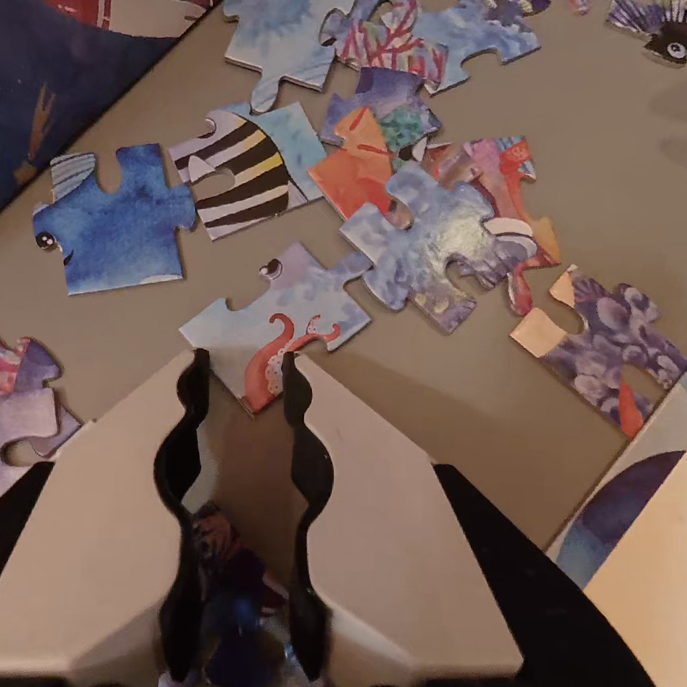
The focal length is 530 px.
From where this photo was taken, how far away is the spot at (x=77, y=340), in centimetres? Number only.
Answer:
14.5
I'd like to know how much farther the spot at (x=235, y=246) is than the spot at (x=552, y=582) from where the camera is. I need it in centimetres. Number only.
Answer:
9.0
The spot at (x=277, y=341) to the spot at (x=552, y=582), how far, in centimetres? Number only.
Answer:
10.2
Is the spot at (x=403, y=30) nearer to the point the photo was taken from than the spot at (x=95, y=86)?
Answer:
No
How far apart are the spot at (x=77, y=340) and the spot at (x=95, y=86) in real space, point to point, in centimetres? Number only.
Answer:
7.7
